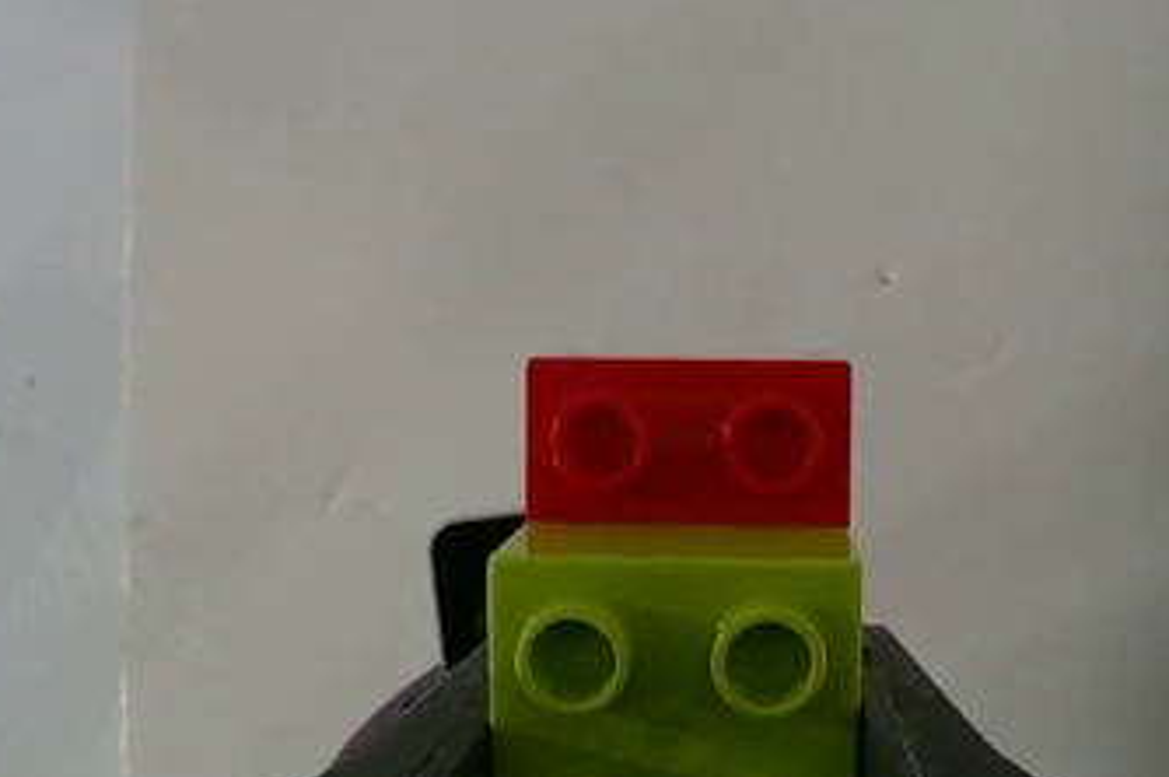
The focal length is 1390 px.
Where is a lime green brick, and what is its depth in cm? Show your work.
Location: (677, 666)
Edges: (491, 721), (855, 721)
Size in pixels = 855 − 491 = 364 px
Actual size ≈ 3.1 cm
Depth = focal length × actual size / size in pixels = 1390 × 3.1 / 364 = 11.8 cm
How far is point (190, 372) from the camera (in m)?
0.706
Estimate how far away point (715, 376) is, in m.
0.130
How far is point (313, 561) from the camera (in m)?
0.723
